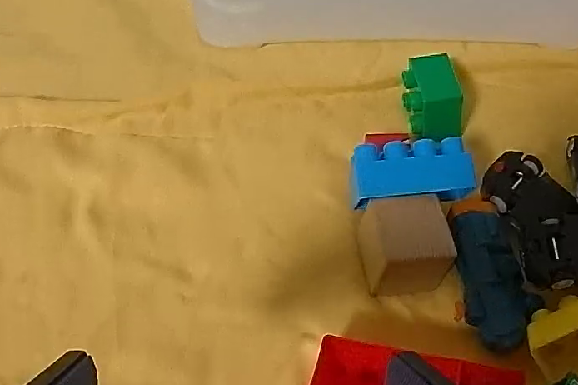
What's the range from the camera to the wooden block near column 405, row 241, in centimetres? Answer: 22.9 cm.
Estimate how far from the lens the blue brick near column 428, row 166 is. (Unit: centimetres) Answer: 23.9 cm.
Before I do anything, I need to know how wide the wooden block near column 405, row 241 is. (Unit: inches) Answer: 1.5 in.
